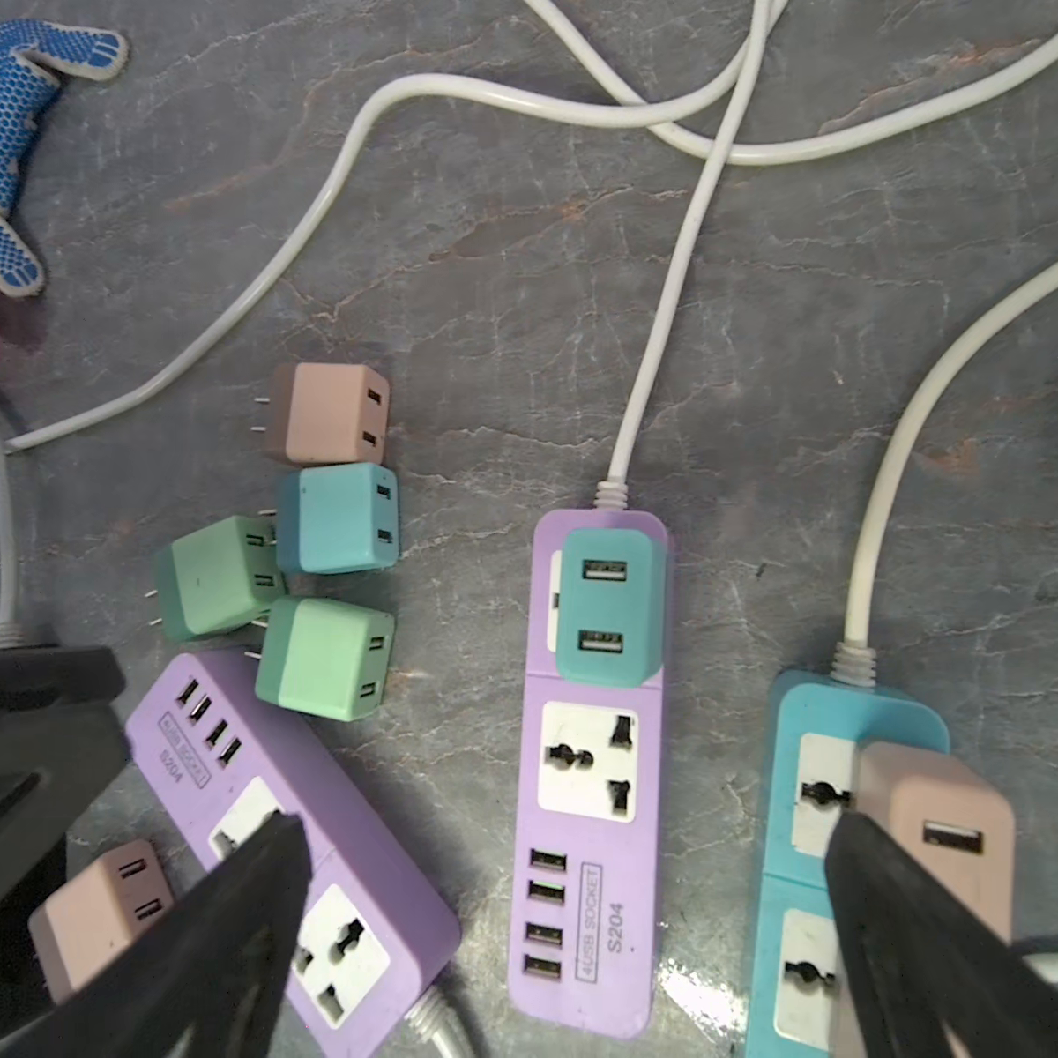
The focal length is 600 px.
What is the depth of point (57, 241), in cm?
35.1
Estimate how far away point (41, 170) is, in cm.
36.3
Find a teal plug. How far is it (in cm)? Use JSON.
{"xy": [612, 600], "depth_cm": 16.2}
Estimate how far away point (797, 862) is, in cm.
18.2
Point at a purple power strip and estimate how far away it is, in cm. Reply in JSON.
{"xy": [583, 938], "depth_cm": 19.5}
